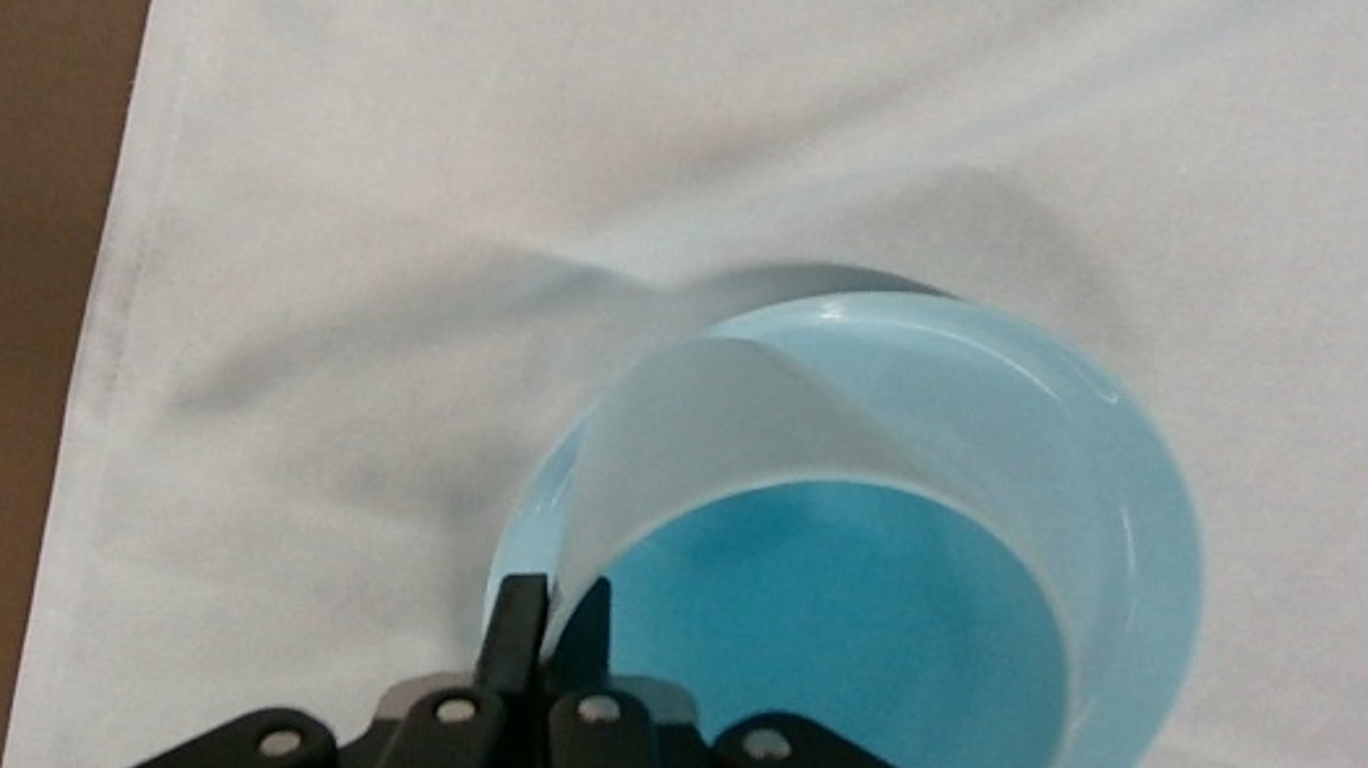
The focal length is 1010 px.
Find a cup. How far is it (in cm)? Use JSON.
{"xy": [887, 516], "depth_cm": 23.5}
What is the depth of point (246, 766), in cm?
10.6
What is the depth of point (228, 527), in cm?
26.3
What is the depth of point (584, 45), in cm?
23.4
